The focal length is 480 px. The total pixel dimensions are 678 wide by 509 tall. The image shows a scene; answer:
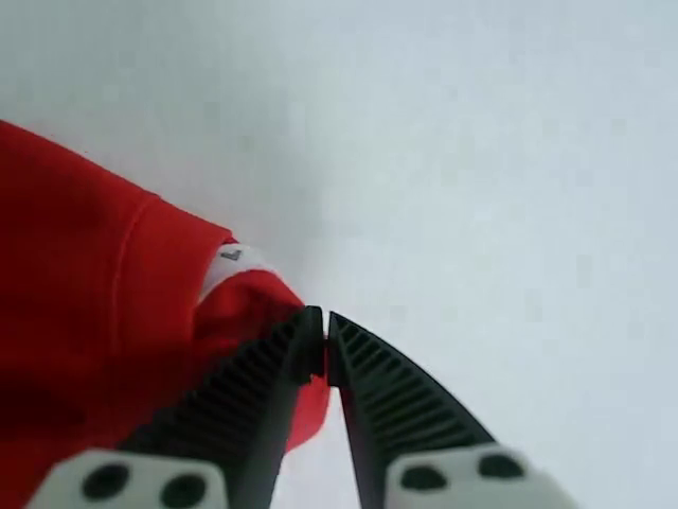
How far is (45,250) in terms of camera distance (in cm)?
11.3

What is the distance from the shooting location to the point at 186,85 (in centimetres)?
13.4

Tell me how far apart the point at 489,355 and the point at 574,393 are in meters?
0.038

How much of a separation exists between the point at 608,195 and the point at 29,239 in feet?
0.586

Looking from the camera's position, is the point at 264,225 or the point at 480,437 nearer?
the point at 480,437

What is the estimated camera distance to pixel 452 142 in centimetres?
15.4

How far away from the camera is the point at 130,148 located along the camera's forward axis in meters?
0.132

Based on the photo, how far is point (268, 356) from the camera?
4.26 inches

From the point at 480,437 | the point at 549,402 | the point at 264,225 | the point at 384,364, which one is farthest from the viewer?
the point at 549,402

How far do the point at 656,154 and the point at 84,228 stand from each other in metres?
0.188

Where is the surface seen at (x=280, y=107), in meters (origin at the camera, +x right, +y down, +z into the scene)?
(-0.015, -0.041, 0.141)

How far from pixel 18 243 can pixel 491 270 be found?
0.136 meters

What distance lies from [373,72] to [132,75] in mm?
68

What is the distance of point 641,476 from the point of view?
0.601ft

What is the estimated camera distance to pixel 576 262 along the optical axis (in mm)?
169

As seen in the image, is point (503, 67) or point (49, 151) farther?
point (503, 67)

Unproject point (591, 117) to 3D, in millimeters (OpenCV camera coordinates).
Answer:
(89, -45, 166)

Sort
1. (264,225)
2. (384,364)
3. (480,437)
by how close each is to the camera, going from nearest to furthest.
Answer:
1. (480,437)
2. (384,364)
3. (264,225)

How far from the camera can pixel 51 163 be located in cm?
11.5

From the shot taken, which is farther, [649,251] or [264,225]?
[649,251]

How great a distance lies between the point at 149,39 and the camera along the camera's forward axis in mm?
131

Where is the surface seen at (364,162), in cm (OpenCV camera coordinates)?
(1.0, -2.6, 14.8)
